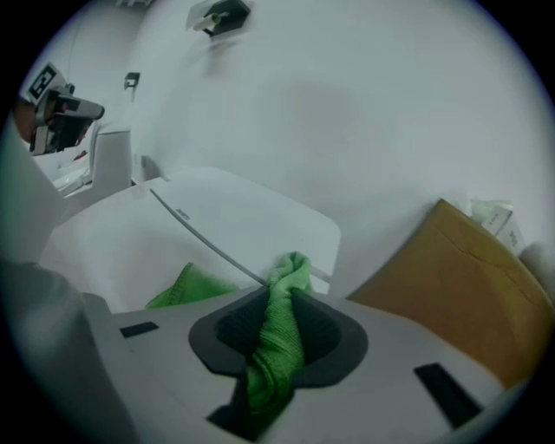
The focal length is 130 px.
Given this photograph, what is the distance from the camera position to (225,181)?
28.1 cm

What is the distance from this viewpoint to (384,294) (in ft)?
0.934

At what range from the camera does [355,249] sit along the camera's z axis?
38.7cm

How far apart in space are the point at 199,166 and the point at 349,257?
689mm

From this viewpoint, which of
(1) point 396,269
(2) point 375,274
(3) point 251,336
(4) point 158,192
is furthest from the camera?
(2) point 375,274

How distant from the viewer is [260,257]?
0.148 m

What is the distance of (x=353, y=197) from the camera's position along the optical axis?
0.323 metres

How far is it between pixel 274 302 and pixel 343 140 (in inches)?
14.09

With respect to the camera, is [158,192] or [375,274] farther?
[375,274]

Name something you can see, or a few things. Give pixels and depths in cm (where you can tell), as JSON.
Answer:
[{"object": "cloth", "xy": [276, 342], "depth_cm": 7.7}, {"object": "lid", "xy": [147, 238]}]

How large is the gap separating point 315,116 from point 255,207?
27.8 centimetres

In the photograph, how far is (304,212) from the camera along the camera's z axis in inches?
9.92

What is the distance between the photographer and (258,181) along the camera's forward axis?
1.356ft

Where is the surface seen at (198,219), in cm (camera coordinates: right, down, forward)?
(-11.5, -0.4, 16.9)

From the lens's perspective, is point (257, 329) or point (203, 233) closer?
point (257, 329)

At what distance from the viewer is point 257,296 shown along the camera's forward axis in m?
0.091

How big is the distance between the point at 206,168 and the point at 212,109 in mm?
264

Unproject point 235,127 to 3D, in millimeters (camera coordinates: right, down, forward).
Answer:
(-142, -309, 359)
